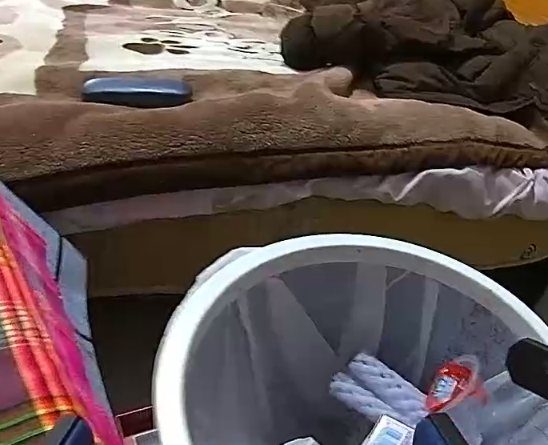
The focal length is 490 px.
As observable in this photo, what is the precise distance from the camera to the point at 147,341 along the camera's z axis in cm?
58.8

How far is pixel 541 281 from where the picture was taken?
880 millimetres

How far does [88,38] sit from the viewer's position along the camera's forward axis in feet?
2.77

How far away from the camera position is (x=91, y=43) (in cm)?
82.4

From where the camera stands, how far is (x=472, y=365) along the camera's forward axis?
0.32 meters

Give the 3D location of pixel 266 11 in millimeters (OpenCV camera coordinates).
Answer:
(-14, -562, 1229)

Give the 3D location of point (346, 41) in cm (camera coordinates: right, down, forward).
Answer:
(11.9, -30.0, 77.1)

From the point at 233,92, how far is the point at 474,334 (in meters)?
0.49

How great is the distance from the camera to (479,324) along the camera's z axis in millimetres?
307

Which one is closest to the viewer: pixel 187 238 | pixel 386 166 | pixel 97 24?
pixel 187 238

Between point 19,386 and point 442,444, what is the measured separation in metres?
0.18

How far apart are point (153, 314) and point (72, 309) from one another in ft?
0.61

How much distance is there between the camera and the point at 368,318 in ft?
1.10

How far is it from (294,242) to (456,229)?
48.5 centimetres

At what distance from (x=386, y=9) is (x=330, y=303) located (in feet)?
2.10

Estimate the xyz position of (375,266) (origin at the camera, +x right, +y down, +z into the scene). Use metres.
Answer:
(0.067, 0.028, 0.319)

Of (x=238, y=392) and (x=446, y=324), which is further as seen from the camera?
(x=446, y=324)

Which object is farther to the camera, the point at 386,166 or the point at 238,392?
the point at 386,166

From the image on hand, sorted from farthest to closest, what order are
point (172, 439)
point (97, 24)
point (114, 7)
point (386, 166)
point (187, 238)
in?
1. point (114, 7)
2. point (97, 24)
3. point (386, 166)
4. point (187, 238)
5. point (172, 439)

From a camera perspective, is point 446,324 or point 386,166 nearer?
point 446,324

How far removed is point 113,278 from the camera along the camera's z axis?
57.1 centimetres

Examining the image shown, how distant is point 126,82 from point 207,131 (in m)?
0.19

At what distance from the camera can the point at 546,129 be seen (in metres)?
0.75
